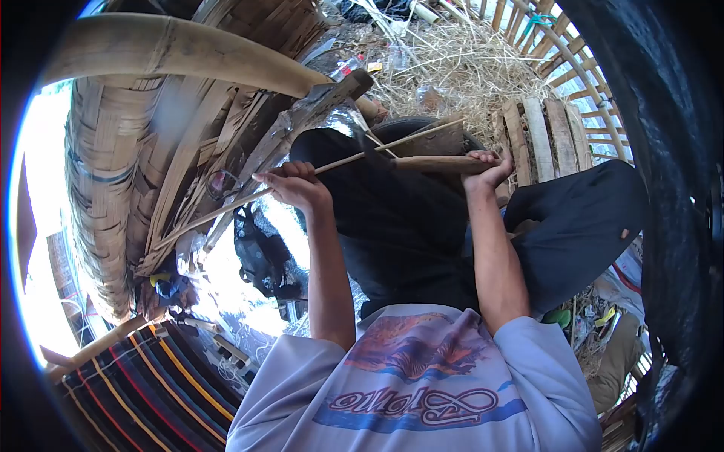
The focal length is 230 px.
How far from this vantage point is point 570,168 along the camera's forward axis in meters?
0.577

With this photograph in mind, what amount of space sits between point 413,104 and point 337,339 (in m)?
0.920

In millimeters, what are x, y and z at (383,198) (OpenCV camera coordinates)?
(23, -43, 424)

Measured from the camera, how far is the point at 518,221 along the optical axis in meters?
0.456

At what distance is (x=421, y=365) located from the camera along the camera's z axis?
0.241 metres

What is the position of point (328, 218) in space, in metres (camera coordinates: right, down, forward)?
(-0.068, -0.005, 0.372)

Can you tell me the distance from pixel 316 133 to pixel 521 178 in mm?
687

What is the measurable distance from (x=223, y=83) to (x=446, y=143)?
580 mm

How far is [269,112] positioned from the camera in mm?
585

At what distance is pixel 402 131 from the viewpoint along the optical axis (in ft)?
2.134

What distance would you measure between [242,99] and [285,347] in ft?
1.694

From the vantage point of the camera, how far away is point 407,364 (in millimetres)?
232

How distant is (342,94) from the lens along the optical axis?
48.8 cm

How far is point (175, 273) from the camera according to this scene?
753 millimetres

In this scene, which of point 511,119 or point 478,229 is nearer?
point 478,229

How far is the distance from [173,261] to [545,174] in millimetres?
1541

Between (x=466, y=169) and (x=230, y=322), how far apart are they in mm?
1043

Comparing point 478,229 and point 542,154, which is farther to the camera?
point 542,154

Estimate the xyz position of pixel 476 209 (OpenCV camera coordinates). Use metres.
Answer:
(0.191, -0.023, 0.387)

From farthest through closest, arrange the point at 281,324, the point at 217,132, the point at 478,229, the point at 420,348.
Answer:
the point at 281,324
the point at 217,132
the point at 478,229
the point at 420,348

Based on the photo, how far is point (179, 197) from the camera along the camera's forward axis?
522mm

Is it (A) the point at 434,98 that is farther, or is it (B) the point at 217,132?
(A) the point at 434,98

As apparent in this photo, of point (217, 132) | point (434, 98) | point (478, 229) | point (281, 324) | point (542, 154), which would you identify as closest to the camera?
point (478, 229)
